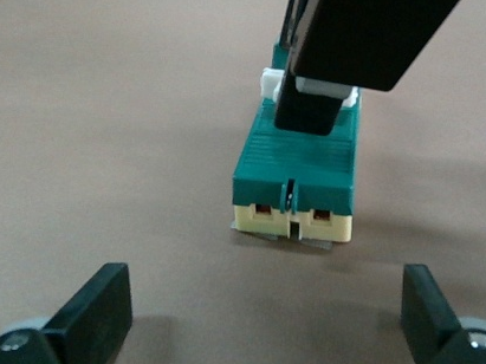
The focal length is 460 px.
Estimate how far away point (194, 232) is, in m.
0.18
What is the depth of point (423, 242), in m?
0.17
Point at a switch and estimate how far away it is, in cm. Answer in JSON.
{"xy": [295, 171], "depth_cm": 16.3}
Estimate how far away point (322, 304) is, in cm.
15.0
